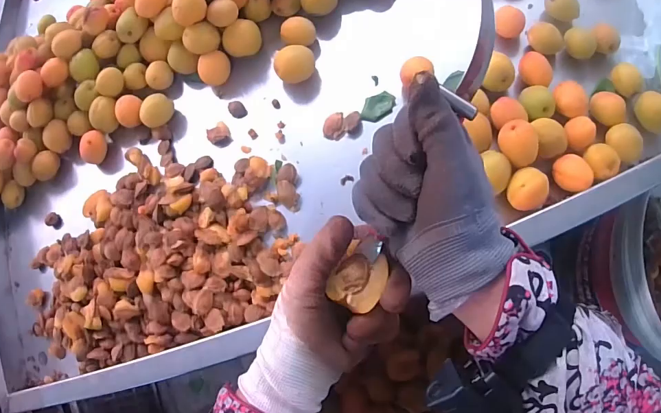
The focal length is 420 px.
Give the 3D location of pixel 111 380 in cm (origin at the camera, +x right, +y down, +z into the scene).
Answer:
(-22.8, 18.0, 36.8)

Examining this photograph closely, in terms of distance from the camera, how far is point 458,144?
222 mm

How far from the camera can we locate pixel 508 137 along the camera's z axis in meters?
0.375

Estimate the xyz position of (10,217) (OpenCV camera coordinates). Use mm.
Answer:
(-497, 13, 514)

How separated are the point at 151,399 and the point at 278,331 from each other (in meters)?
0.690

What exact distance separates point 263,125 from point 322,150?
0.248 feet

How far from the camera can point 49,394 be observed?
37.1 cm

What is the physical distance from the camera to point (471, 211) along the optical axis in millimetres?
223

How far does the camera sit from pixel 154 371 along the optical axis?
1.208 feet

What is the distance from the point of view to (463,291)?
239 mm

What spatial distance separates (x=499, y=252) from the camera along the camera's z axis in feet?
0.763

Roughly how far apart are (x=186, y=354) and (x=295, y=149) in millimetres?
243

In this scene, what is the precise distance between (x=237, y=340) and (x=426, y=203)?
240mm

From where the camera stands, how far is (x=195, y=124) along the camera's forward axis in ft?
1.642

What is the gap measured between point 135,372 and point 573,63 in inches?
24.19

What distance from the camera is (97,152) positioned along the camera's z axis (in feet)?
1.559

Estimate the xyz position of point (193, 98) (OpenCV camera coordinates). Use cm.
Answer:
(-17.9, -14.2, 51.8)
